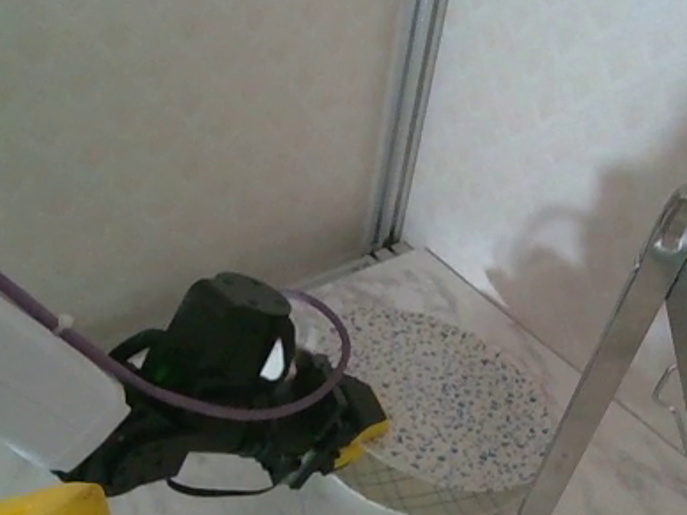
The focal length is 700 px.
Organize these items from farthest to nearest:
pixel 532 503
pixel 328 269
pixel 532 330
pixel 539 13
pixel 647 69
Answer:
pixel 328 269 → pixel 532 330 → pixel 539 13 → pixel 647 69 → pixel 532 503

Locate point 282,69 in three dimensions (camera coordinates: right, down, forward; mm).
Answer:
(-61, -193, 726)

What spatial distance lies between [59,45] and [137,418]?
1.078 feet

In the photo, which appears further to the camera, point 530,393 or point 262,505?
point 530,393

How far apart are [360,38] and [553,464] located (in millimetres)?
515

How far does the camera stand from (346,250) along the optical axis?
0.968 m

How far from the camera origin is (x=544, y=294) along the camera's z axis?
0.778 m

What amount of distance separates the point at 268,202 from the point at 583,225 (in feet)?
1.172

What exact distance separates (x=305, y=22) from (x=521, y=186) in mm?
288

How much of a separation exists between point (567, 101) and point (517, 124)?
0.236 feet

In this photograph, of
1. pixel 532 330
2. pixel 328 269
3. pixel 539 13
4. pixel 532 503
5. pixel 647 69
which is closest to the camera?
pixel 532 503

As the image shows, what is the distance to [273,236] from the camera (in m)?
0.862

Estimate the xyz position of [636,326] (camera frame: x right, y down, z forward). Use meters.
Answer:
(0.155, 0.037, 0.354)

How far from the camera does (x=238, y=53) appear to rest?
2.234 feet

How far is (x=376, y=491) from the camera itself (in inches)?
23.59

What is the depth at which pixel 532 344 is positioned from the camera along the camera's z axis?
2.606ft

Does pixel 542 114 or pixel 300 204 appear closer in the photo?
pixel 542 114

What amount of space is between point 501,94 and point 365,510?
44.5 cm

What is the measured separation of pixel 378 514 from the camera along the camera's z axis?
0.604 m

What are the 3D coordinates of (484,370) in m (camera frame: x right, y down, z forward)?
(0.148, 0.119, 0.719)

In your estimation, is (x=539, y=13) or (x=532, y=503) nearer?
(x=532, y=503)

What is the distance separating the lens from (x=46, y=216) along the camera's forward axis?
25.75 inches

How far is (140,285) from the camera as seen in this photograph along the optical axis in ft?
2.533
